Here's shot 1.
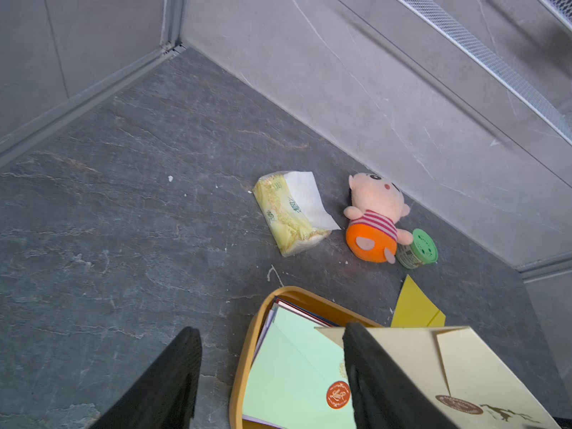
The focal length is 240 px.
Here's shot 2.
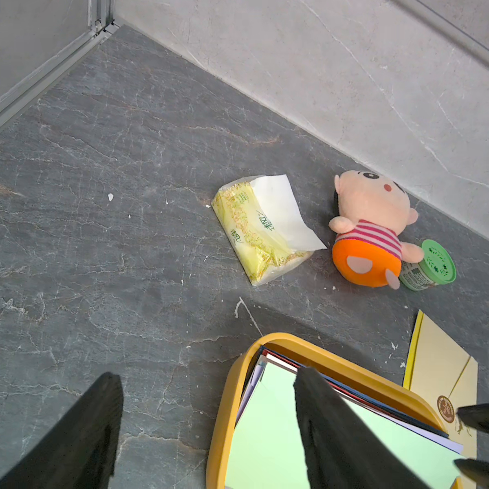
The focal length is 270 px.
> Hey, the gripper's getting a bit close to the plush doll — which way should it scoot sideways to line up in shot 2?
right
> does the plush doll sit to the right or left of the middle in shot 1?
right
